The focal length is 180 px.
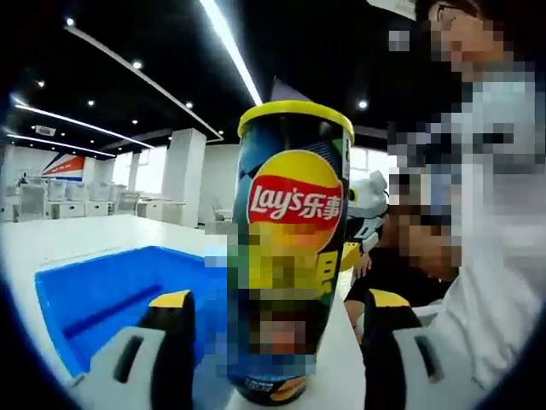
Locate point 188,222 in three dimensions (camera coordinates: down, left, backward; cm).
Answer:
(32.6, 205.3, -372.2)

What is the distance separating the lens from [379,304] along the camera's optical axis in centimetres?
7.7

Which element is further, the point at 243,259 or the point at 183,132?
the point at 183,132

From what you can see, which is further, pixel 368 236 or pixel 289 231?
pixel 368 236

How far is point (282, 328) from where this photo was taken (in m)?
0.076

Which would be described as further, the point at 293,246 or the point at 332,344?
the point at 332,344

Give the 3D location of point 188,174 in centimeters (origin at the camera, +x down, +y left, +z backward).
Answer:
(-75.8, 204.7, -366.8)

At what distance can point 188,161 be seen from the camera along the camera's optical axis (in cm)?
361.2

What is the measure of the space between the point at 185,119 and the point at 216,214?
9.487 feet

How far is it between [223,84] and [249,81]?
797mm

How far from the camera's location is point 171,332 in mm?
54

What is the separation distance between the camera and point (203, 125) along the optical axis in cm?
378.8

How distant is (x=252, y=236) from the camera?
0.260ft

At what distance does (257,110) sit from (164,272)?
0.888 feet

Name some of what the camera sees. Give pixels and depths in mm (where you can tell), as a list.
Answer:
- chip container (290, 213): 76 mm
- blue box (90, 298)
- yellow lid (296, 109): 74 mm

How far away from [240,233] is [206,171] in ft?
17.048

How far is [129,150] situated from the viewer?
4.274 metres

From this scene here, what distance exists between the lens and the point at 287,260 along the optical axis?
0.250 ft
